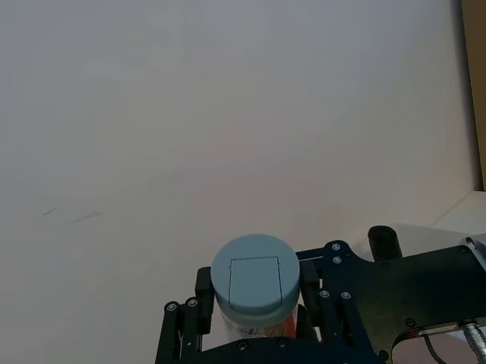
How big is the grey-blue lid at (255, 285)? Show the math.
Physical size ≈ 5.3 cm
Opposite edges: (255, 234), (255, 327)
Size in pixels = 327 - 234 = 93 px
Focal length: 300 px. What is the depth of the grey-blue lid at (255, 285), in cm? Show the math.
Distance from the camera = focal length × physical size / size in pixels = 300 × 5.3 / 93 = 17.1 cm
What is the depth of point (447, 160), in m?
0.737
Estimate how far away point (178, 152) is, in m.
0.410
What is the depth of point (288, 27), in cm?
48.4
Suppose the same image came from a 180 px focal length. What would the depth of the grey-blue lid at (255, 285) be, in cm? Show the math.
Distance from the camera = focal length × physical size / size in pixels = 180 × 5.3 / 93 = 10.3 cm
